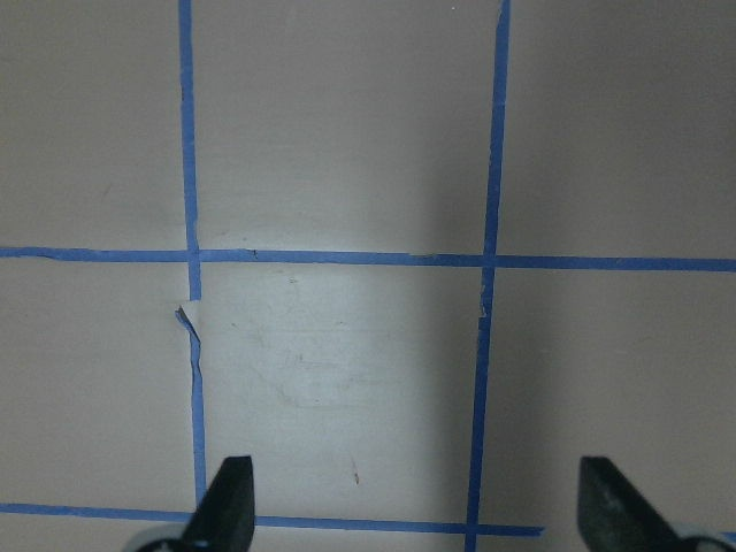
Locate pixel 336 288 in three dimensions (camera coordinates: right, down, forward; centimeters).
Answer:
(-2.9, 0.8, 44.0)

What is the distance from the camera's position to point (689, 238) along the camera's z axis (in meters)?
0.42

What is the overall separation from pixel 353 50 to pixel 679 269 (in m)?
0.31

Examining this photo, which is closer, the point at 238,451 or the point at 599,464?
the point at 599,464

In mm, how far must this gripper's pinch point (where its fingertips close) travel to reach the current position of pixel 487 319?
292

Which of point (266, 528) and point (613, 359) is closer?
point (613, 359)

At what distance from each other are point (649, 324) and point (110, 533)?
507 millimetres

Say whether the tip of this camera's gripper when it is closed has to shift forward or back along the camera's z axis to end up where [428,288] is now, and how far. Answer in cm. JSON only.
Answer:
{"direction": "forward", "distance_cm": 27.7}

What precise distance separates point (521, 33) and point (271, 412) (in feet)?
1.20

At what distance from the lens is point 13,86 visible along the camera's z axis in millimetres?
423

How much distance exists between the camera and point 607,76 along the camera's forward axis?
0.40 meters

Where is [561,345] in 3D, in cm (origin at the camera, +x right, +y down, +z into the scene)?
(15.7, 5.6, 44.0)

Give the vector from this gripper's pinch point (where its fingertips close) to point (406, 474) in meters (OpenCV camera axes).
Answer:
(0.018, 0.114, 0.305)

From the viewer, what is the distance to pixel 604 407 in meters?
0.45

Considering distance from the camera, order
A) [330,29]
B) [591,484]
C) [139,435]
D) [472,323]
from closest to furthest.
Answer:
[591,484] → [330,29] → [472,323] → [139,435]

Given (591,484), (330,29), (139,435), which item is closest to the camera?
(591,484)

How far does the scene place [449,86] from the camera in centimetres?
40.9

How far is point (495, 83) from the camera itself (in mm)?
407

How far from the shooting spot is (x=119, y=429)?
1.541 feet

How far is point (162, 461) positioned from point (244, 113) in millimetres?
310

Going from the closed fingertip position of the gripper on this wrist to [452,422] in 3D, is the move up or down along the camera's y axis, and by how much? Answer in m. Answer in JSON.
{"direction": "down", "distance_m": 0.066}

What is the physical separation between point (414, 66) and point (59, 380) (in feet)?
1.31

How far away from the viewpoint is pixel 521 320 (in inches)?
17.25

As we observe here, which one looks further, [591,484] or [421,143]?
[421,143]

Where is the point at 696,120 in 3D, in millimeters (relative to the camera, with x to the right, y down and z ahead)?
(248, -121, 406)

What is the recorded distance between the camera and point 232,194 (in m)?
0.43

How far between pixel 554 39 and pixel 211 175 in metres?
0.28
